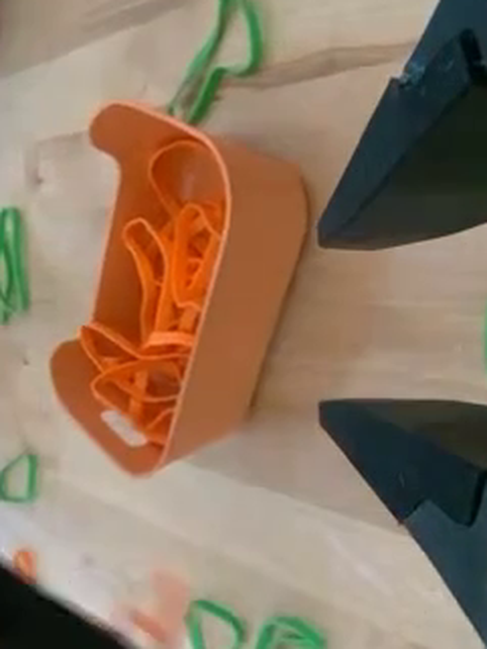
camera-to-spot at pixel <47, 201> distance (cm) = 44
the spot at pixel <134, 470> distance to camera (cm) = 29
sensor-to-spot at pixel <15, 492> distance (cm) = 52
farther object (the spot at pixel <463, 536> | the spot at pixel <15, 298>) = spot at pixel <15, 298>
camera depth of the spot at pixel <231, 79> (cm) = 32
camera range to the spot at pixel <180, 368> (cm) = 31
